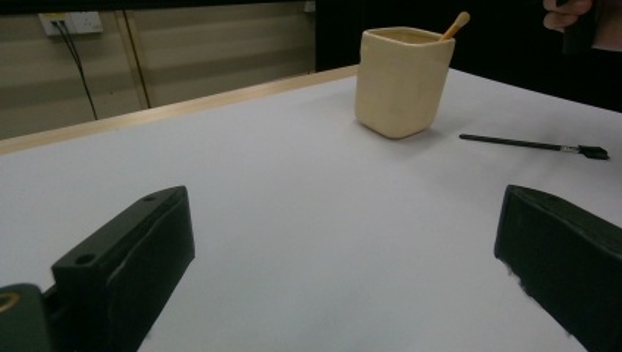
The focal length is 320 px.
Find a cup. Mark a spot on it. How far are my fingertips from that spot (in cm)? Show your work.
Where the fingertips would meet: at (338, 197), depth ≈ 11.4 cm
Cup: at (405, 55), depth ≈ 32.2 cm
Ahead = object depth - fingertip depth = 32.2 - 11.4 = 20.8 cm
Right of the fingertips ≈ 8.6 cm
Down from the fingertips ≈ -13.1 cm
Straight-line distance = √(ahead² + right² + down²) = √(20.8² + 8.6² + (-13.1)²) = 26.0 cm
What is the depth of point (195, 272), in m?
0.215
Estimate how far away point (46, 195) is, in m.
0.274
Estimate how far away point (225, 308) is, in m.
0.194
